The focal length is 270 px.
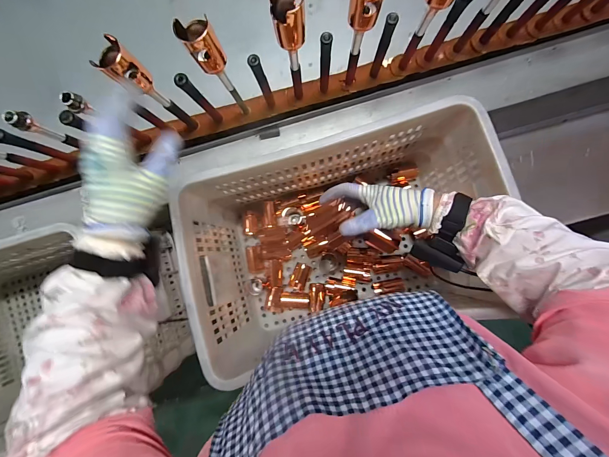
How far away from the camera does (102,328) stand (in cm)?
28.2

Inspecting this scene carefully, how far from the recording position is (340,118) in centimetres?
54.8

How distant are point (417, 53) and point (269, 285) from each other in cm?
57.6

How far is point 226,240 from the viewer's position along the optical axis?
2.061 ft

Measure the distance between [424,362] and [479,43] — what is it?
0.569m

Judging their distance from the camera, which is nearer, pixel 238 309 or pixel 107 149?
pixel 107 149

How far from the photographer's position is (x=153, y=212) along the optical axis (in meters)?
0.324

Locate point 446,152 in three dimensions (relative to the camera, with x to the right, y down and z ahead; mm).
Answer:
(278, -150, 537)

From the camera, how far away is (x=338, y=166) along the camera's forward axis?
0.551 metres

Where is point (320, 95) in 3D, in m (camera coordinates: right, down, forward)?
(0.030, -0.258, 0.534)

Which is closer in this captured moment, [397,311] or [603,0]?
[397,311]

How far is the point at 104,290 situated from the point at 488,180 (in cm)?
54.8

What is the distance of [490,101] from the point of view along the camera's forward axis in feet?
1.698

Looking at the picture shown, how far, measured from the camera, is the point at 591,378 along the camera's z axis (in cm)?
19.2

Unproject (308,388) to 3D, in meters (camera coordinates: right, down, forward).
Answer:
(0.003, 0.137, 0.234)

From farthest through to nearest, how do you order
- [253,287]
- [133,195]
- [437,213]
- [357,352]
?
[253,287] → [437,213] → [133,195] → [357,352]

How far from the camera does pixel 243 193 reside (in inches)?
22.61

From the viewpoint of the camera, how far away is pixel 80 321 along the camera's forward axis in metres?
0.272

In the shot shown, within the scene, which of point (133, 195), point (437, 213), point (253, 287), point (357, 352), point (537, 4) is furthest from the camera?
point (253, 287)

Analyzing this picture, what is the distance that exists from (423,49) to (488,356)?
528 mm

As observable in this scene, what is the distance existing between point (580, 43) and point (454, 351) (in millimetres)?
648

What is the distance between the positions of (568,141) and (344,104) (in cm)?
58.8

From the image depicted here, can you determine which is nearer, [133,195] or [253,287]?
[133,195]
